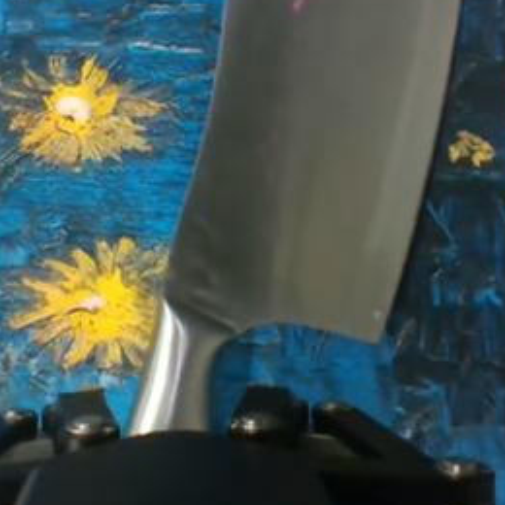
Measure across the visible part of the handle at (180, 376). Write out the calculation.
True size ≈ 2.1 cm
Opposite edges: (148, 368), (206, 383)
Size in the image = √((206 − 148)² + (383 − 368)²) = 60 px
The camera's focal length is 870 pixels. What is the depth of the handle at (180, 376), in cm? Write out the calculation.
Distance from the camera = focal length × true size / size in the image = 870 × 2.1 / 60 = 30.4 cm
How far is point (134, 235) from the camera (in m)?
0.313
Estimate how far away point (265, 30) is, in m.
0.308
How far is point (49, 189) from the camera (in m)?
0.311
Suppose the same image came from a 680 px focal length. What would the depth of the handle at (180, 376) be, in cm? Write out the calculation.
Distance from the camera = focal length × true size / size in the image = 680 × 2.1 / 60 = 23.8 cm
